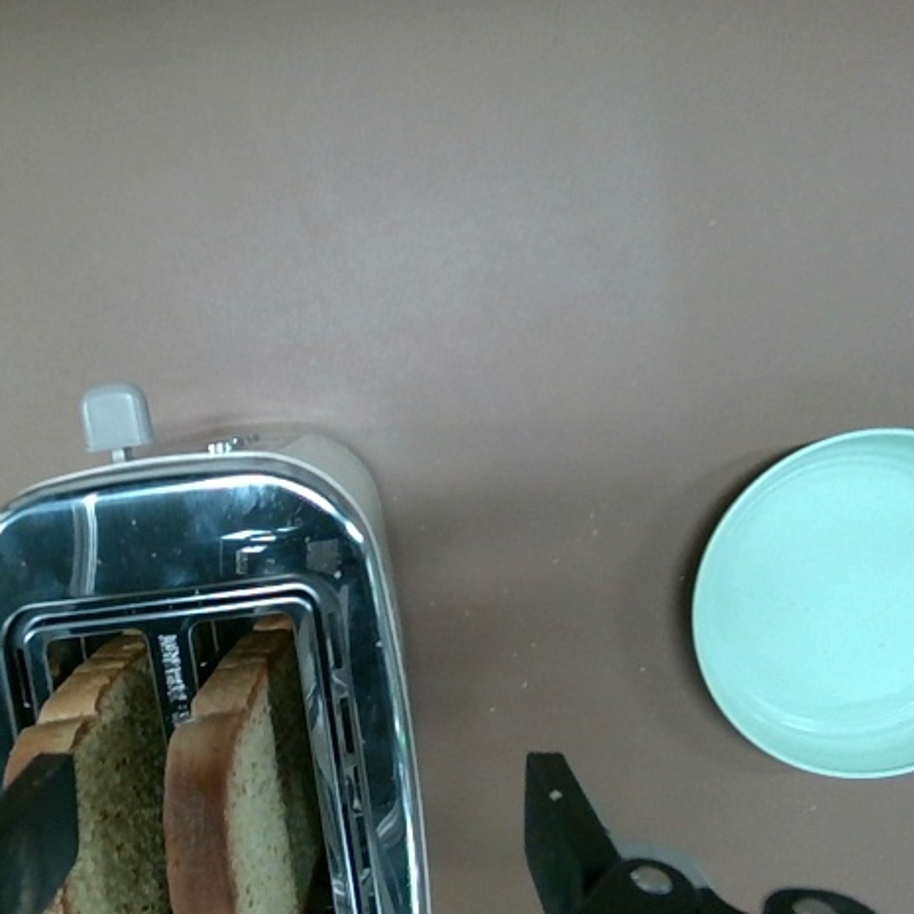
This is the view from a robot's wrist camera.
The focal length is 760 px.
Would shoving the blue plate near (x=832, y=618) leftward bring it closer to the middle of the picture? yes
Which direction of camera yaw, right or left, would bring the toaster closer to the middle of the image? left
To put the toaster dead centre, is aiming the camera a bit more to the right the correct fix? no
